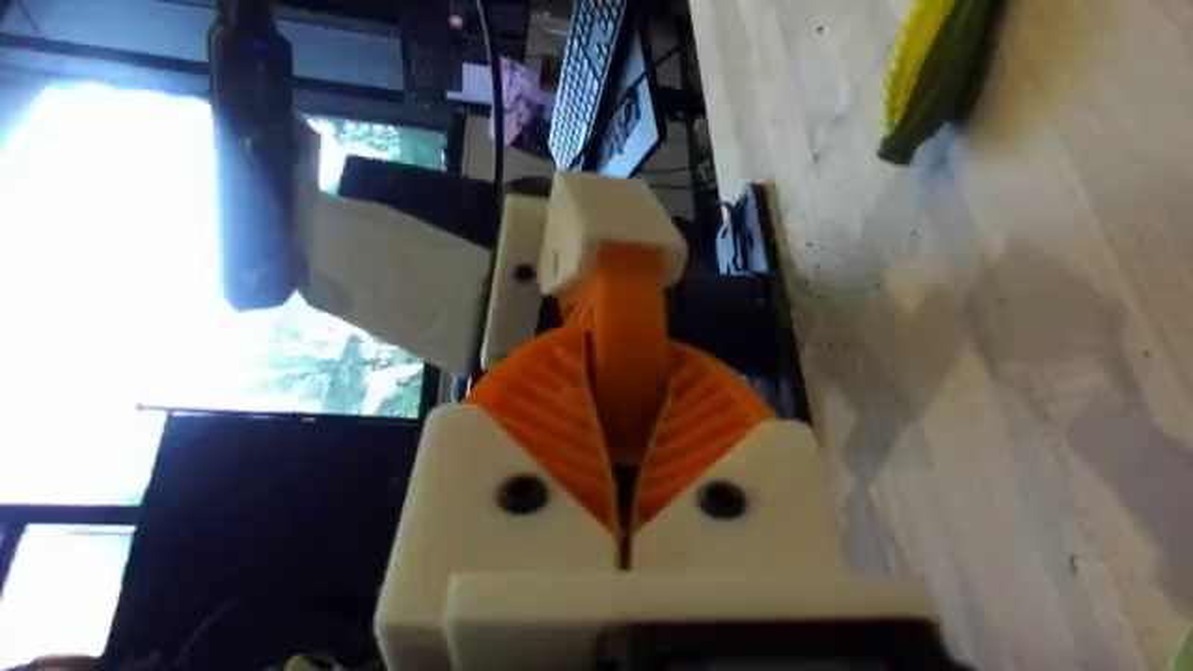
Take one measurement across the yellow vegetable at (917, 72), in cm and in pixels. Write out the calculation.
True size ≈ 3.2 cm
Endpoints: (891, 64), (965, 88)
Size in the image = √((965 − 891)² + (88 − 64)²) = 78 px
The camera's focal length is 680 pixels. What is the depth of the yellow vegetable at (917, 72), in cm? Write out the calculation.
Distance from the camera = focal length × true size / size in the image = 680 × 3.2 / 78 = 27.9 cm
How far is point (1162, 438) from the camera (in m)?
0.200
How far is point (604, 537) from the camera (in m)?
0.135
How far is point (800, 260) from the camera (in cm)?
42.7
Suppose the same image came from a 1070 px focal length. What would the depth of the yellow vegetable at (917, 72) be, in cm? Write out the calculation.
Distance from the camera = focal length × true size / size in the image = 1070 × 3.2 / 78 = 43.9 cm
